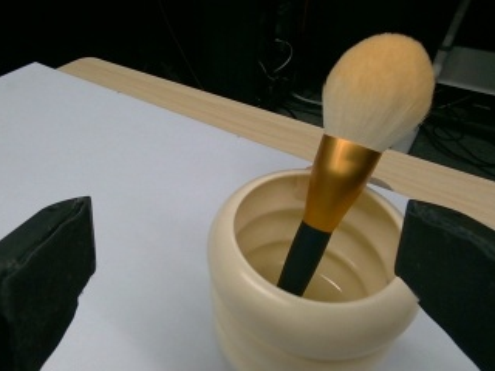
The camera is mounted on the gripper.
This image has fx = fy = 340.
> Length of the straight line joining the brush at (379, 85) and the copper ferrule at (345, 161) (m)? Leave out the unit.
0.036
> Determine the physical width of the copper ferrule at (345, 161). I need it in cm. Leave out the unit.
2.3
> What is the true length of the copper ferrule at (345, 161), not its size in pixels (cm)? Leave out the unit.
4.5
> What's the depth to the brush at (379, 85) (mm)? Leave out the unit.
146
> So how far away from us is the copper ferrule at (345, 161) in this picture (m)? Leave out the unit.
0.158
